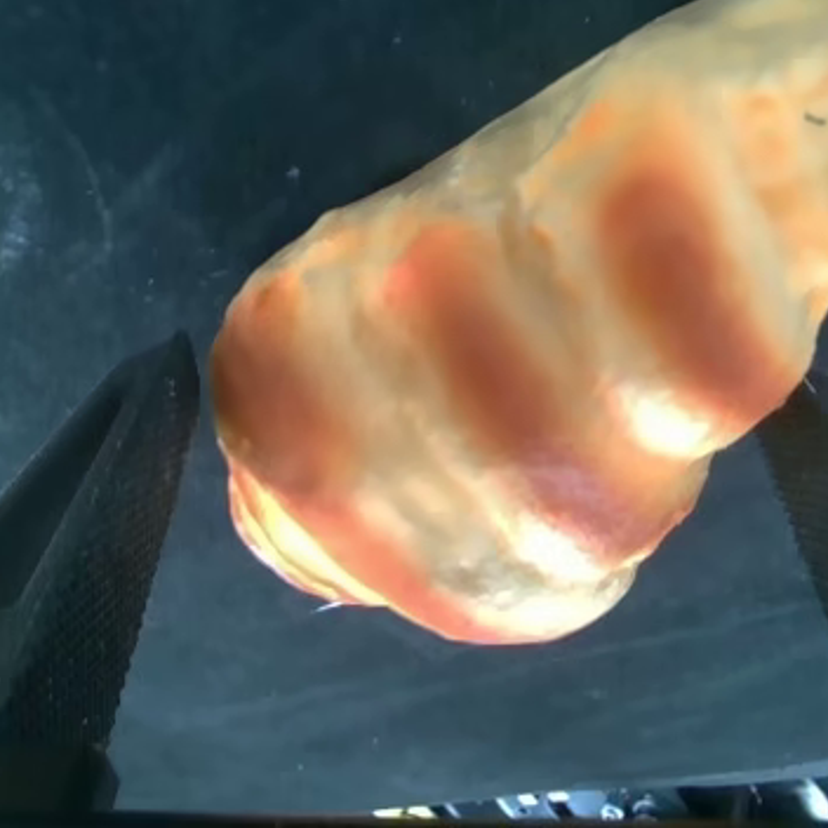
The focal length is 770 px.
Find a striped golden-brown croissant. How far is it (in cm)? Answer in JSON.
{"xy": [528, 330], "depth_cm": 8.9}
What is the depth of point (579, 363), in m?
0.088
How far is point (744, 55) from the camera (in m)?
0.079
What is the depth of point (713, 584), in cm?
19.0
